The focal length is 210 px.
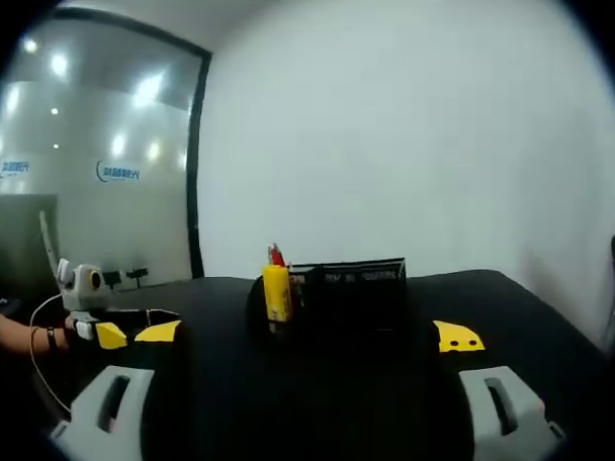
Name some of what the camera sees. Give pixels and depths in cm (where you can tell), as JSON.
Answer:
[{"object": "holder", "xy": [358, 287], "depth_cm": 29.4}, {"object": "red pen", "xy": [277, 255], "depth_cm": 35.7}, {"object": "glass partition", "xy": [89, 188]}, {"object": "glue stick", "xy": [277, 294], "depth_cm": 29.1}]

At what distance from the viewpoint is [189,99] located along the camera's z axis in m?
1.02

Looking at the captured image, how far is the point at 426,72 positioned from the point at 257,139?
0.71 metres

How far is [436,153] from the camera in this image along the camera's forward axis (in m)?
0.51

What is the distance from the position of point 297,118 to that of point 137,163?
2.639 ft

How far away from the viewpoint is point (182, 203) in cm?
101.4

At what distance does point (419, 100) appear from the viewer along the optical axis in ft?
1.68

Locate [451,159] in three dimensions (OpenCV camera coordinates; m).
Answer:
(0.410, -0.203, 0.487)

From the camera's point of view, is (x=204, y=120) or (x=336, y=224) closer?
(x=336, y=224)

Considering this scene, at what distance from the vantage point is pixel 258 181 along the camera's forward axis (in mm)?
825

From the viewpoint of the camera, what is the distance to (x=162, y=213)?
2.963ft

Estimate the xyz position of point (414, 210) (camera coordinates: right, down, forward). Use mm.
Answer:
(303, -56, 556)

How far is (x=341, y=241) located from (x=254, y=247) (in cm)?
36.8

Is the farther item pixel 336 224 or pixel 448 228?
pixel 336 224

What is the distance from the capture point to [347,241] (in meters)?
0.66

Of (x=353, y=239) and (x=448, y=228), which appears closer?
(x=448, y=228)

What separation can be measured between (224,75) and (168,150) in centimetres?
55.7

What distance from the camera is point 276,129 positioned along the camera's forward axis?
0.78 metres
